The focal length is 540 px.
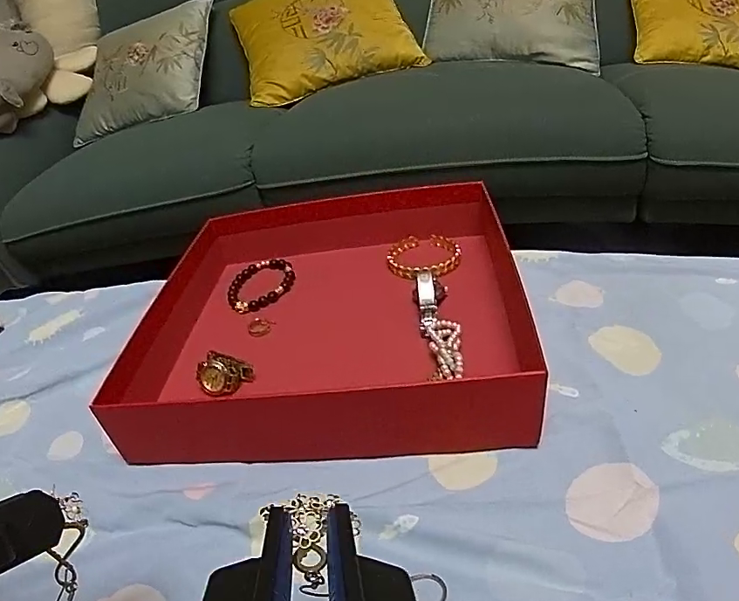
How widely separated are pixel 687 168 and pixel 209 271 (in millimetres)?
790

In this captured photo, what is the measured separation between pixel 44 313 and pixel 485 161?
2.255 ft

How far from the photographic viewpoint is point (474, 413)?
0.805 feet

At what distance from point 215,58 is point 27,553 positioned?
1.44 metres

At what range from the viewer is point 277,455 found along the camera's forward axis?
0.889 feet

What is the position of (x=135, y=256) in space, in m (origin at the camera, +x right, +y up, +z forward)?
(-0.507, 0.108, 1.098)

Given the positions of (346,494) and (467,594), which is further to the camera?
(346,494)

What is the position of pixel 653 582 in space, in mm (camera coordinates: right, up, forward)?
(125, -112, 182)

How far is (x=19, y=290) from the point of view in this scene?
1.25m

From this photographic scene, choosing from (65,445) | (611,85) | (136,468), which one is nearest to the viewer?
(136,468)

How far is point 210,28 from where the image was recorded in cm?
131.3

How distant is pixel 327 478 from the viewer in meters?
0.26

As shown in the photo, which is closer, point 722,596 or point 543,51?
point 722,596

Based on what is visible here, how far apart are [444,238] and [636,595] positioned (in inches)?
12.32

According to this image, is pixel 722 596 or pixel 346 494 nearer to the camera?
pixel 722 596

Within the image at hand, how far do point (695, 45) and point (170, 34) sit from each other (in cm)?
129.0

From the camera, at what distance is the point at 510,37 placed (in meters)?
1.09

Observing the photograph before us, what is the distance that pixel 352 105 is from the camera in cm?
98.7

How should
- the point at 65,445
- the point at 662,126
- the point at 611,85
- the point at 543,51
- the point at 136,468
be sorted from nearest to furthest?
1. the point at 136,468
2. the point at 65,445
3. the point at 662,126
4. the point at 611,85
5. the point at 543,51

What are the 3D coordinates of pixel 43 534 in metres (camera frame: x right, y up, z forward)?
(-0.095, -0.066, 0.125)

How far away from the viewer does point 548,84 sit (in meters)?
0.92

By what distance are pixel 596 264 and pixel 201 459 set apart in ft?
1.02

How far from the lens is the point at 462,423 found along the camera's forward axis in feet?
0.82
